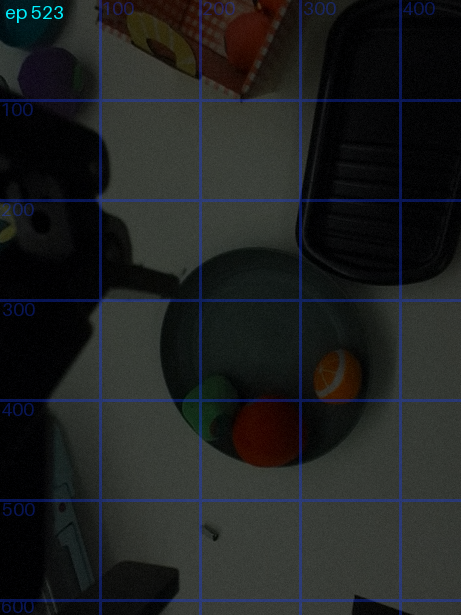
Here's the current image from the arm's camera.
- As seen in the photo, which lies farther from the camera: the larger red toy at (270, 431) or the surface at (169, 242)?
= surface at (169, 242)
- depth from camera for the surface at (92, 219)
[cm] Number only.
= 11.5
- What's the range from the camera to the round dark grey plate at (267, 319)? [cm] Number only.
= 55.8
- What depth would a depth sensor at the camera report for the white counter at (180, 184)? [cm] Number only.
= 58.8
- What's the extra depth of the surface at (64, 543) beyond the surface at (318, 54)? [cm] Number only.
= 17.6
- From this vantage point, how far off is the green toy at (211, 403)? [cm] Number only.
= 53.8
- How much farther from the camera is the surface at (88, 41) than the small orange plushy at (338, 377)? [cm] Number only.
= 12.5
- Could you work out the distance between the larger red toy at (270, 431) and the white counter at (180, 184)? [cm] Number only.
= 30.2
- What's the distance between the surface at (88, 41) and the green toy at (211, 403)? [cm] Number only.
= 45.5
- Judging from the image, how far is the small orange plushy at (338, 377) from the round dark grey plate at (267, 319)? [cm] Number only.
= 11.3
